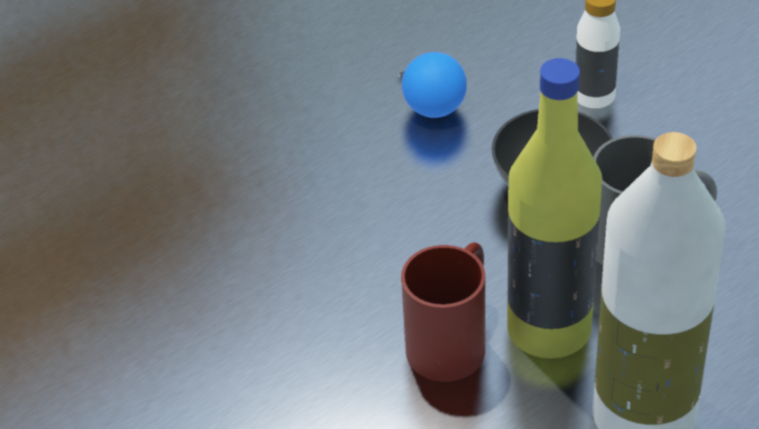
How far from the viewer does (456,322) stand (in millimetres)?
1321

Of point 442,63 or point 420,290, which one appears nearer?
point 420,290

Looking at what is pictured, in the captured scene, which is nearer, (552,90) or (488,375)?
(552,90)

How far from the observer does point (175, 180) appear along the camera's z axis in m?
1.57

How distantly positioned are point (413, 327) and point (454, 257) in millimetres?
72

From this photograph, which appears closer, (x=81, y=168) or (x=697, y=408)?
(x=697, y=408)

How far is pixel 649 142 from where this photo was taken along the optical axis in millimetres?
1436

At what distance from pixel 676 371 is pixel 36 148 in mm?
726

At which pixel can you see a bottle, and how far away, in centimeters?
[658, 294], 117.0 centimeters

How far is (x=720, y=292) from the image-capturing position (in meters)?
1.43

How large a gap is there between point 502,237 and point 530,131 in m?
0.12

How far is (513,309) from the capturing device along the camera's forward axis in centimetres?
137.2

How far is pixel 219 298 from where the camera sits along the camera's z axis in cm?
145.7

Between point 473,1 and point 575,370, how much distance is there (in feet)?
1.75

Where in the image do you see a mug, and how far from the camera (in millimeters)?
(449, 327), 1324 millimeters

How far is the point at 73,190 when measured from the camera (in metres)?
1.57

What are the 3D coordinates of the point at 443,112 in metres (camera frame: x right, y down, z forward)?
(0.065, -0.104, 1.590)

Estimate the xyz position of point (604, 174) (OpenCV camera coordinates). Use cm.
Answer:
(20.9, -3.7, 145.7)

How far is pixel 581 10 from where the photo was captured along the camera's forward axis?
5.678 ft
